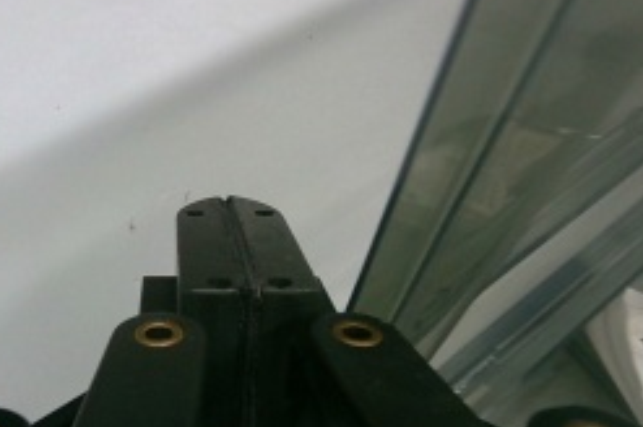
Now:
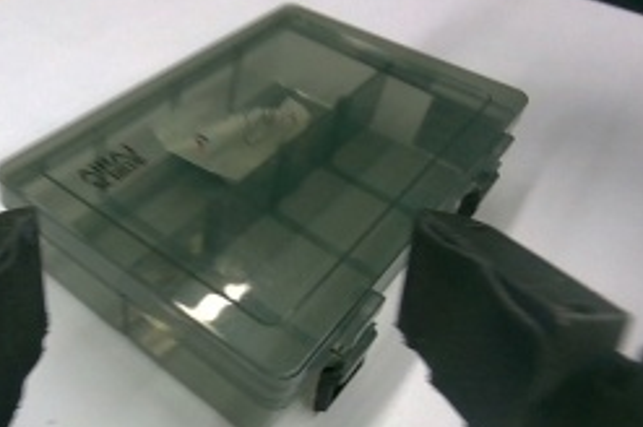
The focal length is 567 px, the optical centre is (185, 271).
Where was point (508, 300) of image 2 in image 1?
on the gripper
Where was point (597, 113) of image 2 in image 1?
out of view
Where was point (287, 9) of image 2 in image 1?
out of view
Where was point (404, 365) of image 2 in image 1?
out of view
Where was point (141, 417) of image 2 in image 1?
out of view
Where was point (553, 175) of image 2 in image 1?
out of view
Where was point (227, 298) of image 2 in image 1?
out of view
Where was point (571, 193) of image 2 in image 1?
out of view
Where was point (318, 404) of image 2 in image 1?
out of view
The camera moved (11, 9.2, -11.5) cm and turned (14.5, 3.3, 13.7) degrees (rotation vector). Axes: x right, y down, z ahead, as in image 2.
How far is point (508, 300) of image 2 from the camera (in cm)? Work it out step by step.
Same point in image 1: it moves with the camera, so can't triangulate
Estimated depth ≈ 7.9 cm
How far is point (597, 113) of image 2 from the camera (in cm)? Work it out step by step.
Same point in image 1: out of view, so can't triangulate
Estimated depth ≈ 34.8 cm
